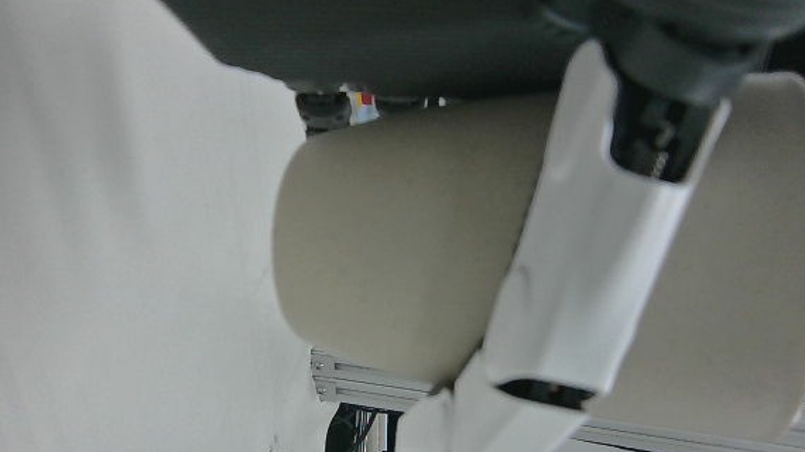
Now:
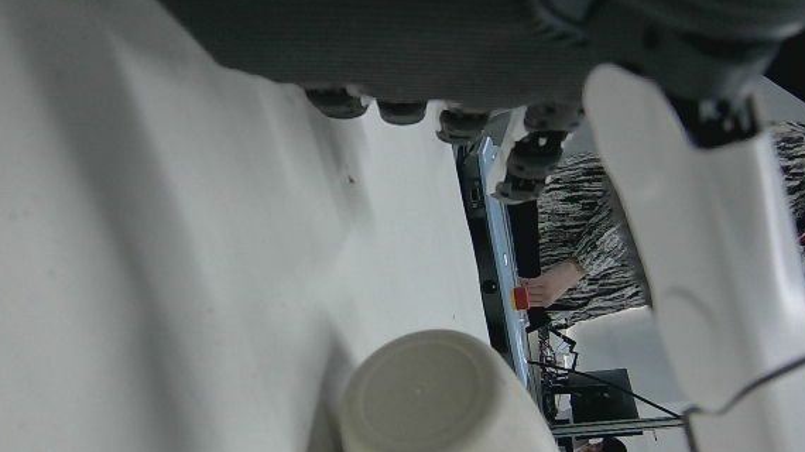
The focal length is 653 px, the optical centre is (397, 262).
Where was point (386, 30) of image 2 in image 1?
on the gripper
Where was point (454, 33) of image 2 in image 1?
on the gripper
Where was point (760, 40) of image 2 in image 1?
on the gripper
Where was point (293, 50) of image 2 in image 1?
on the gripper
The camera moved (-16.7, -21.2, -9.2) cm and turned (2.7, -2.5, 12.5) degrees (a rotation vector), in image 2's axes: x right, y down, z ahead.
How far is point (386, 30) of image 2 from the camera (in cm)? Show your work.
In image 1: it moves with the camera, so can't triangulate
Depth by eye ≈ 8.7 cm
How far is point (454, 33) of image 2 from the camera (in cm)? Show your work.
In image 1: it moves with the camera, so can't triangulate
Depth by eye ≈ 8.6 cm
